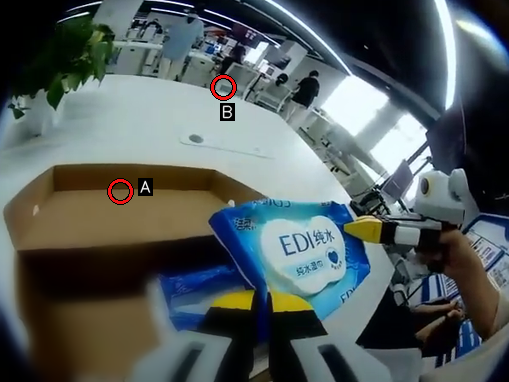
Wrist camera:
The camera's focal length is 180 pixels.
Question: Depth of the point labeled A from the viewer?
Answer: 21.5 cm

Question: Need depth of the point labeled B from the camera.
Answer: 217.3 cm

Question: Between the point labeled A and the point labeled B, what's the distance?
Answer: 244.2 cm

